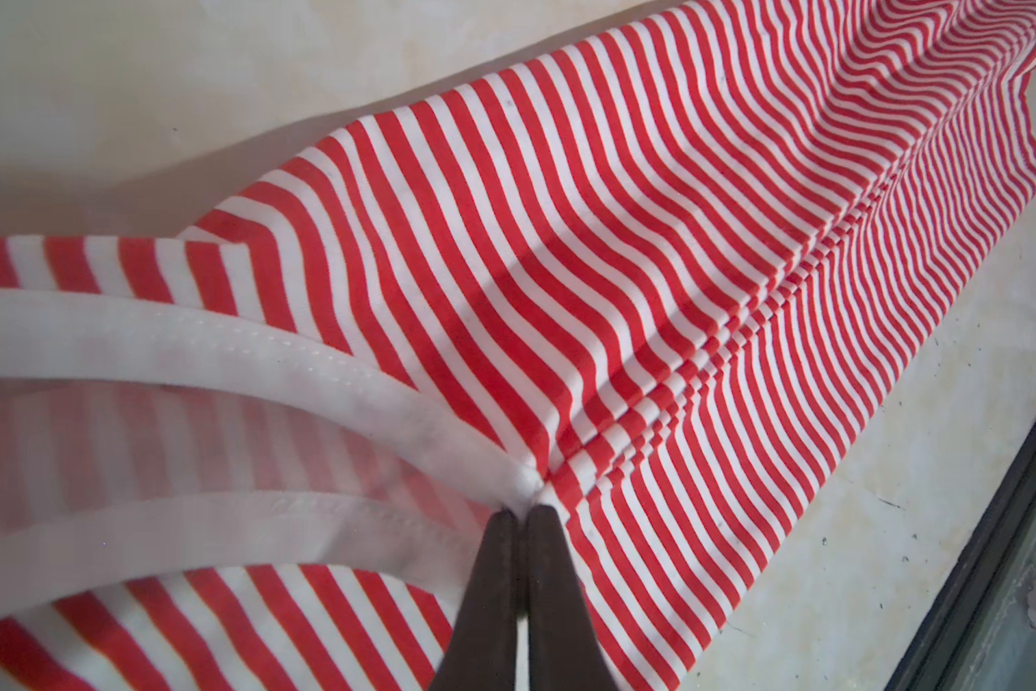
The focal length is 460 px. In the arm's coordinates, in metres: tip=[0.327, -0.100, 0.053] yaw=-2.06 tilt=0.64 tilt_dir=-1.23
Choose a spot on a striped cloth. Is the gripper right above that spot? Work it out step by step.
Striped cloth: pixel (649, 249)
Going straight down, the gripper lands at: (452, 476)
Gap right in the picture ≈ 0.066 m
Gap up in the picture ≈ 0.061 m
Picture right, in the arm's axes = (cos(yaw), sin(yaw)) = (cos(-2.06), sin(-2.06)) = (-0.470, -0.883)
Picture up, in the arm's axes = (-sin(yaw), cos(yaw)) = (0.883, -0.470)
Move = gap right × picture right + gap up × picture up = 0.066 × (-0.470, -0.883) + 0.061 × (0.883, -0.470) = (0.023, -0.087) m
New position = tip + move = (0.327, -0.100) + (0.023, -0.087) = (0.350, -0.187) m
Distance to move = √(0.023² + (-0.087)²) = 0.090 m
Lined up (within 0.02 m)? 0.090 ≥ 0.02, so no
